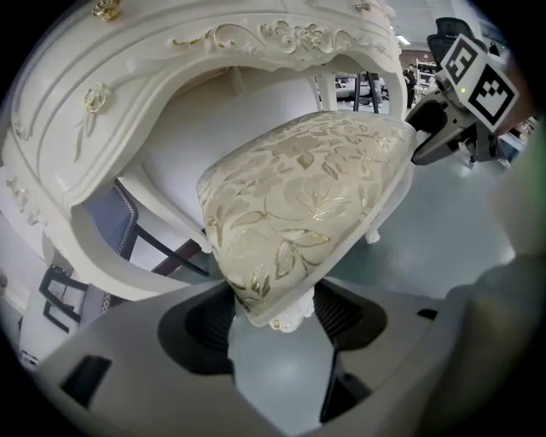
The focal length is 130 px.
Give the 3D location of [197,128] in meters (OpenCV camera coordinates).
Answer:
(-0.281, -0.334, 0.382)

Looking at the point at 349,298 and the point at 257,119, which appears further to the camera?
the point at 257,119

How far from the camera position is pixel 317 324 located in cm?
29.3

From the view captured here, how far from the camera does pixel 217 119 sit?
400 millimetres

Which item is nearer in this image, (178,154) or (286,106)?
(178,154)

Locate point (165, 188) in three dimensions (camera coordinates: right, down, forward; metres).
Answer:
(-0.431, -0.118, 0.424)

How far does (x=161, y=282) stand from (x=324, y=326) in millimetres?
293

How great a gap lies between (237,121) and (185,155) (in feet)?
0.809

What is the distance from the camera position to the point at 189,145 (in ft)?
1.315

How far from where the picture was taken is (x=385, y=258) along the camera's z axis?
332mm

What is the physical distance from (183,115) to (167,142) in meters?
0.113

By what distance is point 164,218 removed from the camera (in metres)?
0.396

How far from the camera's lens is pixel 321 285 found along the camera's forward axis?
8.0cm

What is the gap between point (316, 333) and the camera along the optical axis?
0.910ft

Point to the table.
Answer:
[255, 38]

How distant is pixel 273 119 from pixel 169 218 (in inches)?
23.66

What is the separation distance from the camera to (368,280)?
31.7 centimetres

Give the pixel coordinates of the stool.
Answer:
(299,197)

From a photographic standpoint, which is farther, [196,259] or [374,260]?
[196,259]

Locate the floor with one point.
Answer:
(443, 248)
